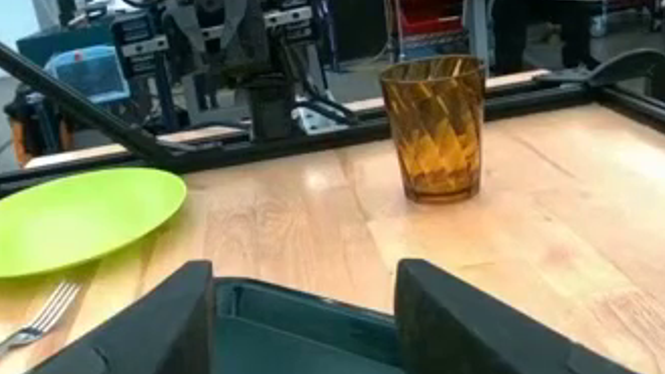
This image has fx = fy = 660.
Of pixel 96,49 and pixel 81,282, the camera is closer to pixel 81,282.
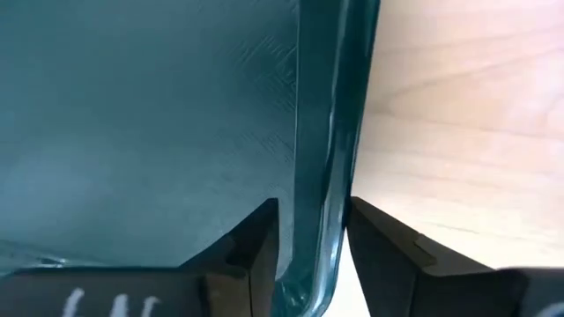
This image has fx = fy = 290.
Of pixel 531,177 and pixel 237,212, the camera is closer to pixel 531,177.
